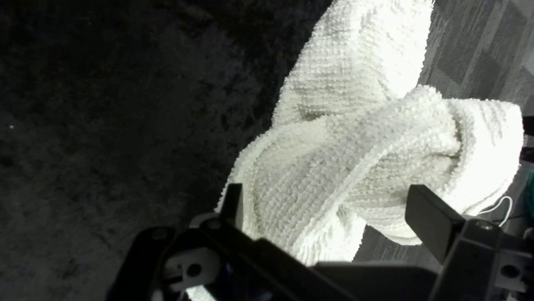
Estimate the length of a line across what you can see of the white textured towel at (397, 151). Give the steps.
Real span ≈ 13.9 cm
Edges: (283, 84), (489, 206)
Apparent span = √((489 − 283)² + (206 − 84)²) = 239 px
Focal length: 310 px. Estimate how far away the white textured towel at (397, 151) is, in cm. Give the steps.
Distance = focal length × real span ÷ apparent span = 310 × 13.9 ÷ 239 = 18.0 cm
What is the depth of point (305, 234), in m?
0.182
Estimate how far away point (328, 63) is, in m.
0.189
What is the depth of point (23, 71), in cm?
15.8
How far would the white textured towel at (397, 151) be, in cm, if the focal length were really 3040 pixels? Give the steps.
Distance = focal length × real span ÷ apparent span = 3040 × 13.9 ÷ 239 = 176.8 cm
